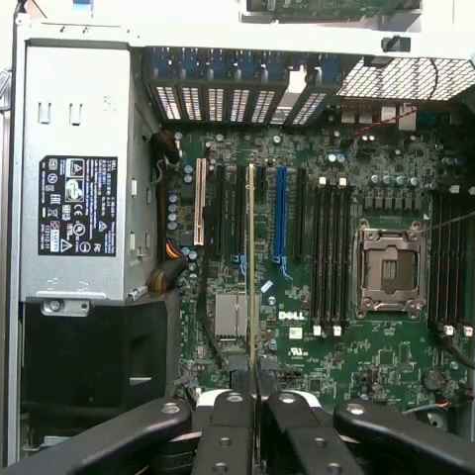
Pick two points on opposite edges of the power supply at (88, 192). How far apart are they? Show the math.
True span ~ 16.0 cm
Endpoints: (88, 50), (88, 300)
Span in the image = 300 - 50 = 250 px
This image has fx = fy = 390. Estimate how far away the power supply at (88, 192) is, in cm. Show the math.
Depth = focal length * true span / span in the image = 390 * 16.0 / 250 = 25.0 cm
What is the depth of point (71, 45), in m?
0.25
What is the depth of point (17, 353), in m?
0.25
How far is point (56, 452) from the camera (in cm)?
8.1
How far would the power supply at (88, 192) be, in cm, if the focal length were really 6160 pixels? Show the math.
Depth = focal length * true span / span in the image = 6160 * 16.0 / 250 = 394.2 cm
